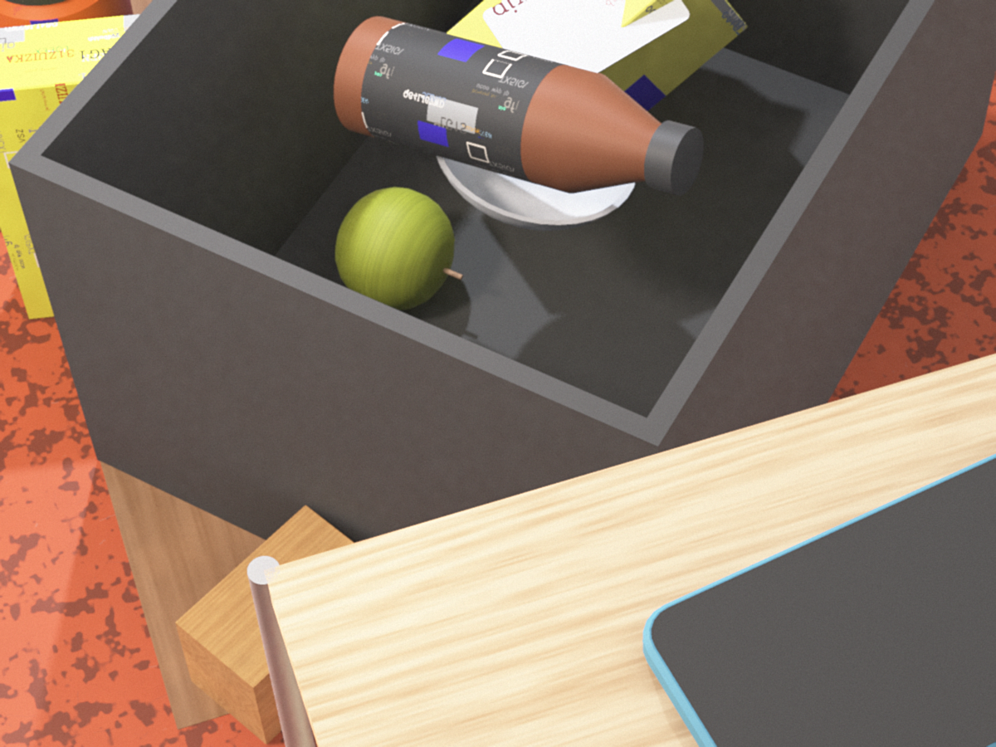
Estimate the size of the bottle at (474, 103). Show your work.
Actual size ≈ 17.3 cm
Edge pixels: (337, 67), (700, 164)
Apparent size = √((700 - 337)² + (164 - 67)²) = 376 px
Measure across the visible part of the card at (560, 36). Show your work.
Actual size ≈ 7.8 cm
Edge pixels: (495, 36), (658, 36)
Apparent size = 658 - 495 = 163 px
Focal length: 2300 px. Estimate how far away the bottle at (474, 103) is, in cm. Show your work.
Depth = focal length · actual size / apparent size = 2300 · 17.3 / 376 = 105.8 cm
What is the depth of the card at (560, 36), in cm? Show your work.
Depth = focal length · actual size / apparent size = 2300 · 7.8 / 163 = 110.1 cm
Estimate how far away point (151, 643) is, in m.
1.065
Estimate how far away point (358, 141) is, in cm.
123.4
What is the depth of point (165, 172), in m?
1.053
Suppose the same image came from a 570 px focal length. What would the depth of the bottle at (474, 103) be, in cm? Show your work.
Depth = focal length · actual size / apparent size = 570 · 17.3 / 376 = 26.2 cm
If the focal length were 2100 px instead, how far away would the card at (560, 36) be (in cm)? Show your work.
Depth = focal length · actual size / apparent size = 2100 · 7.8 / 163 = 100.5 cm
